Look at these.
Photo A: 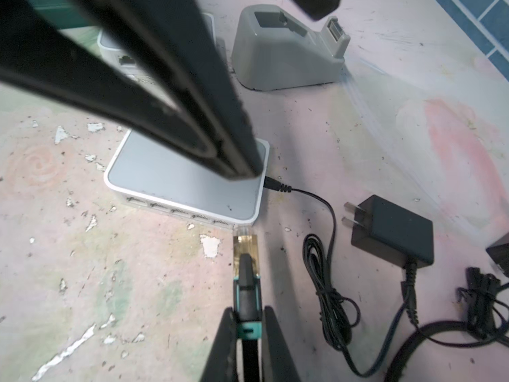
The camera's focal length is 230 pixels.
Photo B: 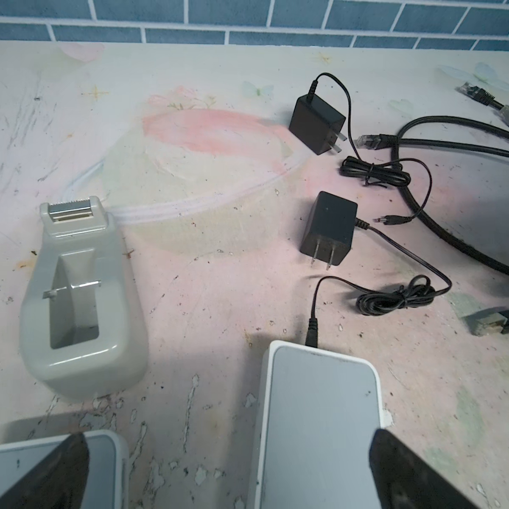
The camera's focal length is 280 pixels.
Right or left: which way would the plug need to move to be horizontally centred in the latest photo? left
